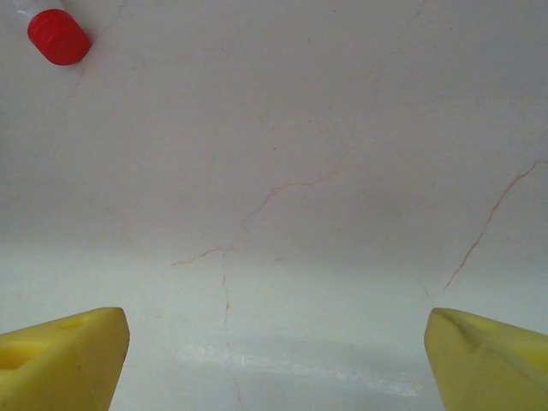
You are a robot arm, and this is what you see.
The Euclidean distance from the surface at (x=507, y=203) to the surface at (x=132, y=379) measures 0.247 meters.
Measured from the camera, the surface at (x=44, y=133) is 0.244 meters away.
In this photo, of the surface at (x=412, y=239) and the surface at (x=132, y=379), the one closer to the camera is the surface at (x=412, y=239).
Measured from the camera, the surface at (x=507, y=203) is 0.159 meters away.
